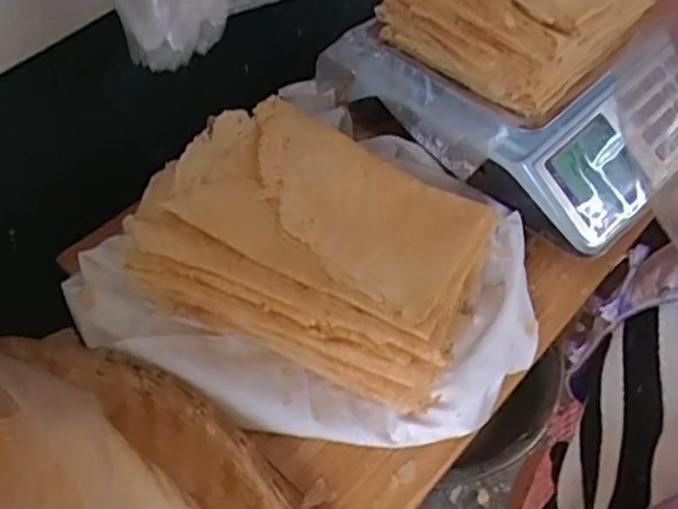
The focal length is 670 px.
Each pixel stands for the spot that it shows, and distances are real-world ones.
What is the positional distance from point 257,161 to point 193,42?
12.9 cm

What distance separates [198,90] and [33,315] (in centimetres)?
35.3

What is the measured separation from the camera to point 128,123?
801mm

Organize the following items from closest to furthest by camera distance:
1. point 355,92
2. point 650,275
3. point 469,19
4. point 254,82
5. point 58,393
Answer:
point 650,275
point 58,393
point 469,19
point 355,92
point 254,82

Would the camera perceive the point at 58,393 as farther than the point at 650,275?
Yes

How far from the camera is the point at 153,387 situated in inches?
23.64

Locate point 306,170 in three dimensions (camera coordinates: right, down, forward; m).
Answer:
(-0.032, -0.082, 0.656)

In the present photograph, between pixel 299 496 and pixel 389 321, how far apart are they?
0.554 feet

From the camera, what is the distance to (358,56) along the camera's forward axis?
0.720m

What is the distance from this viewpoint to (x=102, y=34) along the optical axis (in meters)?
0.689

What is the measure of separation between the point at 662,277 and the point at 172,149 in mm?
719

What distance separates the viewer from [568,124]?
2.280 ft

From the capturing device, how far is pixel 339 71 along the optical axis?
0.795 meters

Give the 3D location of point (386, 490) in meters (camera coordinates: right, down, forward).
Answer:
(0.041, 0.201, 0.571)

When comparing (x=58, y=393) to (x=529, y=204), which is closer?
(x=58, y=393)

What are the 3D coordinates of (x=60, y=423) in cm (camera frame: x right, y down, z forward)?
(-23.4, 14.2, 55.3)

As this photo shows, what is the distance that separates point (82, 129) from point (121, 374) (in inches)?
11.92

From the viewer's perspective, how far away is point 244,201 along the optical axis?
2.064ft

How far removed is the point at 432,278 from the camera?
0.602 m

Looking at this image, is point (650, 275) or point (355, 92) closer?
point (650, 275)

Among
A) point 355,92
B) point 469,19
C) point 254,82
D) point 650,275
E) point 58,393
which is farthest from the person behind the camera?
point 254,82

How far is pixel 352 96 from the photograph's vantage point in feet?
2.718

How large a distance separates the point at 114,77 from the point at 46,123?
0.089 meters
